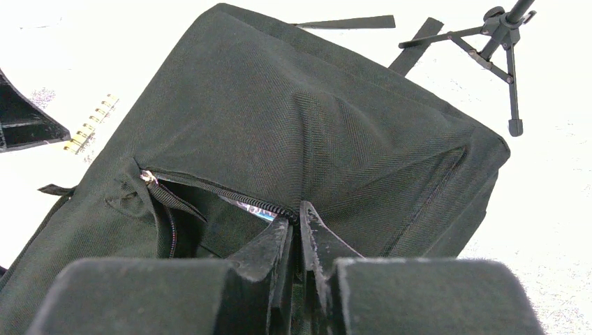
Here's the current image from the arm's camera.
The spot at (188, 38) further away than the spot at (204, 87)?
Answer: Yes.
Estimate depth: the spot at (377, 113). (Unit: inches) Reply in plain English.
Answer: It's roughly 8.2 inches from the lens.
What's the z-distance of the spot at (540, 225) from the camera (inches)? Reply in plain English.
Answer: About 13.1 inches from the camera.
Of the spot at (479, 60) and the spot at (256, 196), which lies nearer to the camera? Reply in plain English.
Answer: Pretty sure it's the spot at (256, 196).
If I drew a straight line from the spot at (377, 113) to the spot at (188, 38), how long would it be (inches)? Reply in plain English.
Answer: It comes to 6.6 inches.
How distant is the spot at (204, 87) from the spot at (45, 38) (inches)? Reply in plain English.
Answer: approx 17.4 inches
Estimate the distance that separates the spot at (479, 60) and the spot at (256, 196). (Unit: inches) Reply in plain English.
Answer: 14.8 inches
For this image, is the spot at (45, 38) less than 45 inches away from the camera?
Answer: Yes.
